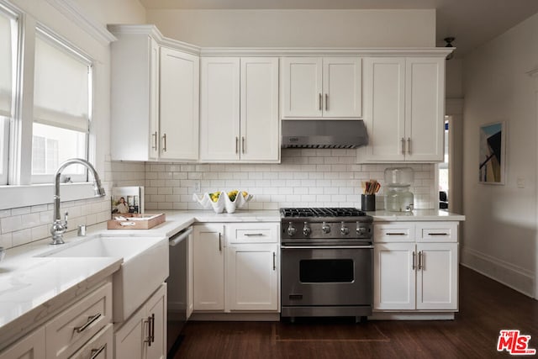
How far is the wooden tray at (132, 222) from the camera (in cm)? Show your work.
Endpoints: (107, 222), (165, 221)
Actual size ≈ 39.3 cm
Apparent size = sqrt((165 - 107)^2 + (222 - 221)^2) = 58 px
Focal length ≈ 350 px
Distance from the camera = focal length * actual size / apparent size = 350 * 39.3 / 58 = 237.2 cm
